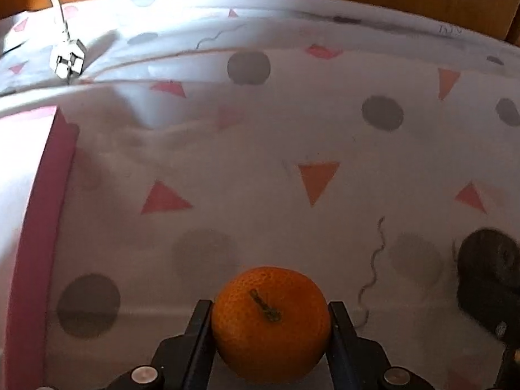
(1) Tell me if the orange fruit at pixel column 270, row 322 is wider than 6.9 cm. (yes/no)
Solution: No.
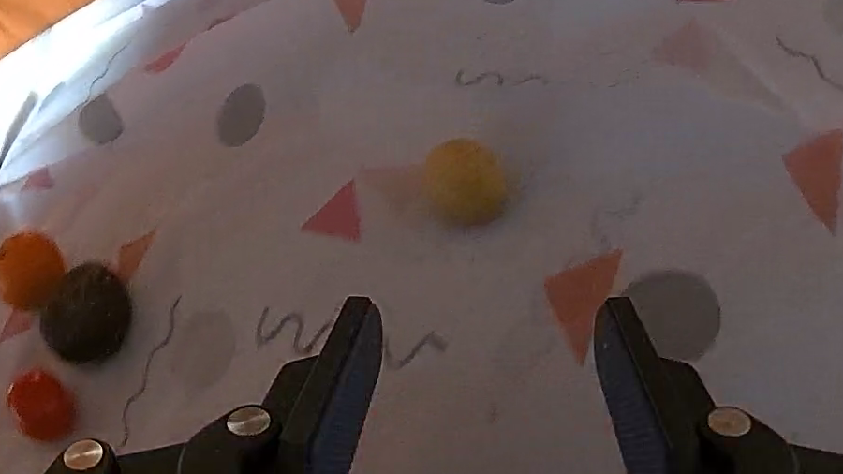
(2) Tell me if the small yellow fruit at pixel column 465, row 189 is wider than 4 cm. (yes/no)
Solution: No.
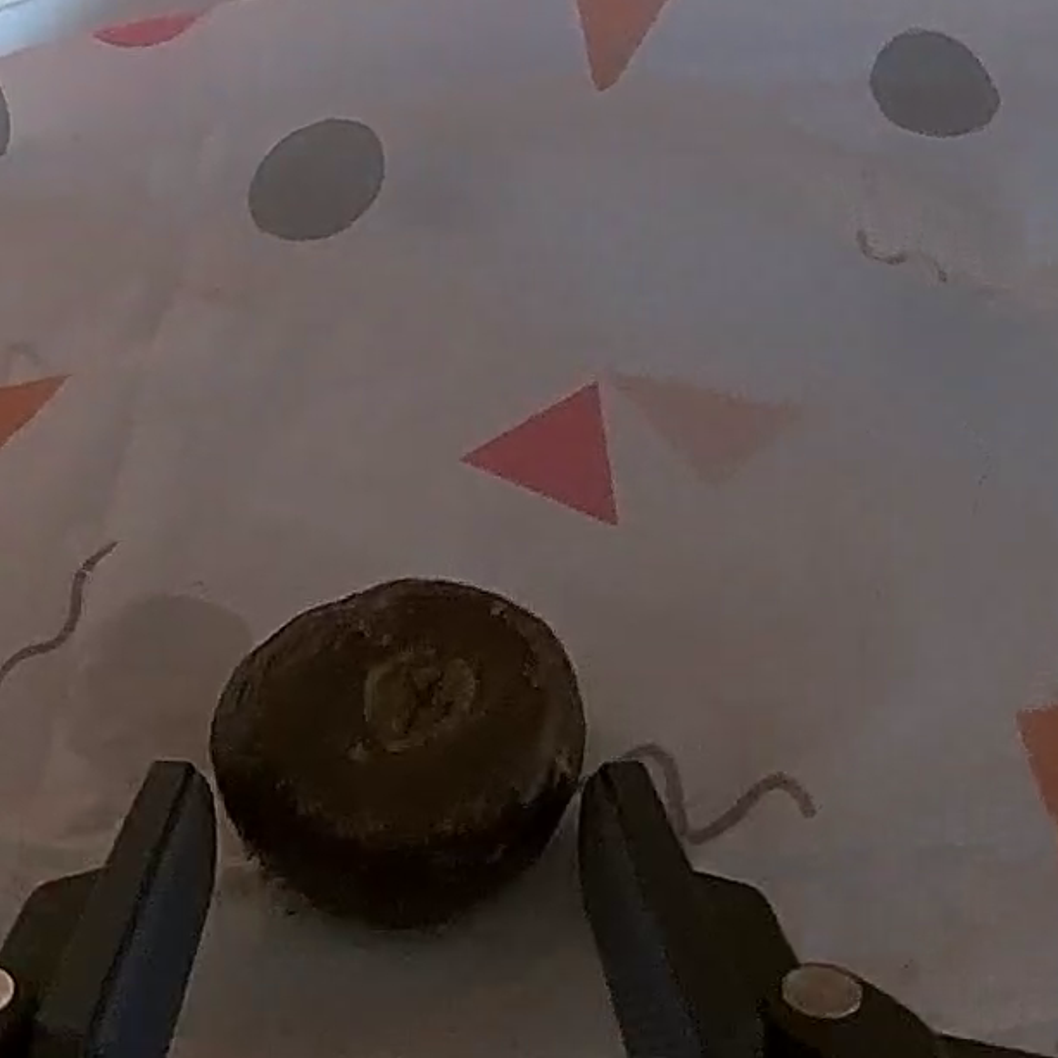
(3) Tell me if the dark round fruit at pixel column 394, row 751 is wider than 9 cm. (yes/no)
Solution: No.
